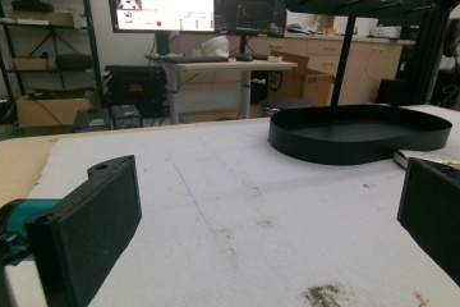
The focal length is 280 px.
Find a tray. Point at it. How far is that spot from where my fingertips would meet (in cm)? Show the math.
Where the fingertips would meet: pixel (265, 172), depth ≈ 11.4 cm
Tray: pixel (359, 132), depth ≈ 48.4 cm
Ahead = object depth - fingertip depth = 48.4 - 11.4 = 37.0 cm
Right of the fingertips ≈ 19.7 cm
Down from the fingertips ≈ -4.5 cm
Straight-line distance = √(ahead² + right² + down²) = √(37.0² + 19.7² + (-4.5)²) = 42.2 cm
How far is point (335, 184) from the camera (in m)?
0.304
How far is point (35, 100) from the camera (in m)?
2.153
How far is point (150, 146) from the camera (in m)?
0.389
